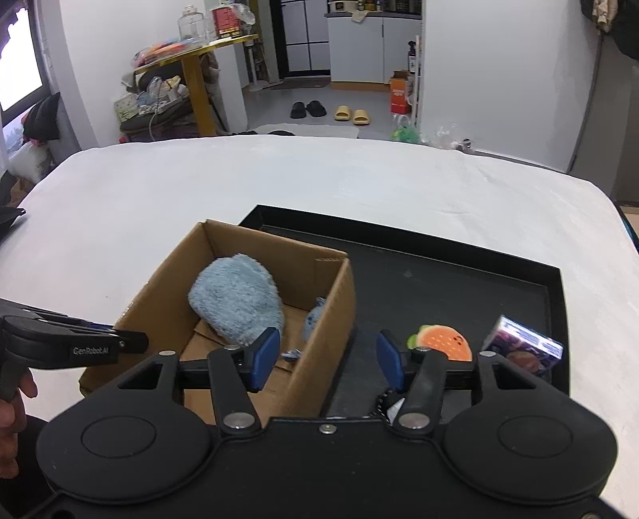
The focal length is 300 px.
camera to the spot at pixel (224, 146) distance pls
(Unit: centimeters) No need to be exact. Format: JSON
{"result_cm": 63}
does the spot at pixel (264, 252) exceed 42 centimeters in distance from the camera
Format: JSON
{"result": false}
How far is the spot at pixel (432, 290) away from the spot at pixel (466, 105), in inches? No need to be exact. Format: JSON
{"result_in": 52}
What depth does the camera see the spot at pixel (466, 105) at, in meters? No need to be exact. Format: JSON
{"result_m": 1.20}
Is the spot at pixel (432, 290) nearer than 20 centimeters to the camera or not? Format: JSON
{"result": false}
